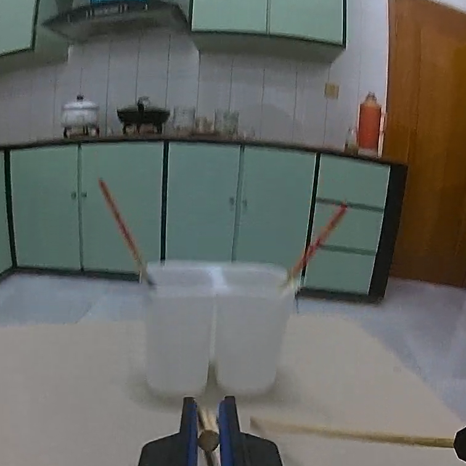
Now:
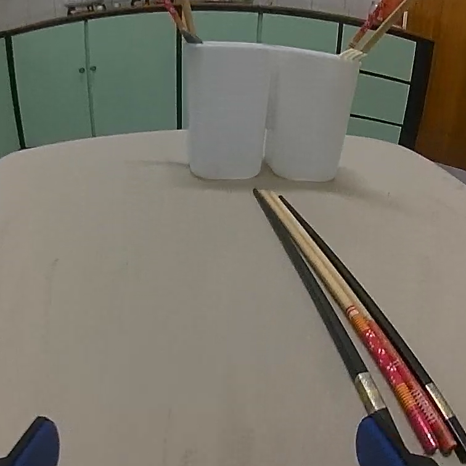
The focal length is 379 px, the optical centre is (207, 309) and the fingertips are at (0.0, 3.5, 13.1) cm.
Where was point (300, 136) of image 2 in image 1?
[240, 360]
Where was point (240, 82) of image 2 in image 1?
[187, 325]
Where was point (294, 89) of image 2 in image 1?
[235, 323]
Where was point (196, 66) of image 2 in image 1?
[151, 309]
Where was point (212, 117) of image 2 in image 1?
[164, 351]
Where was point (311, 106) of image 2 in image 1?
[250, 339]
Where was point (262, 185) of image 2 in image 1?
[207, 399]
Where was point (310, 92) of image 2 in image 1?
[249, 325]
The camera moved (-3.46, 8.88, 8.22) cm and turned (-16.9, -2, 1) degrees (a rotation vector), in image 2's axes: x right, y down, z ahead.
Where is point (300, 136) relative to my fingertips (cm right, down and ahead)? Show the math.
In image 1: (240, 360)
Lens distortion: too large to triangulate
Depth ≈ 30.1 cm
Right of the camera ≈ 8.2 cm
Down from the camera ≈ -15.2 cm
From the fingertips = (right, down, depth) − fingertips = (8.2, -15.2, 30.1) − (0.0, 3.5, 13.1) = (8.2, -18.7, 17.0) cm
Would the fingertips close on that exact spot? no
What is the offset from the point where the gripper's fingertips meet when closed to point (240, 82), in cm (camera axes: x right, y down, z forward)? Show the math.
In image 1: (187, 325)
Lens distortion: too large to triangulate
Depth ≈ 26.0 cm
Right of the camera ≈ 2.7 cm
Down from the camera ≈ -18.0 cm
From the fingertips = (right, down, depth) − fingertips = (2.7, -18.0, 26.0) − (0.0, 3.5, 13.1) = (2.7, -21.5, 12.9) cm
Would the fingertips close on that exact spot? no
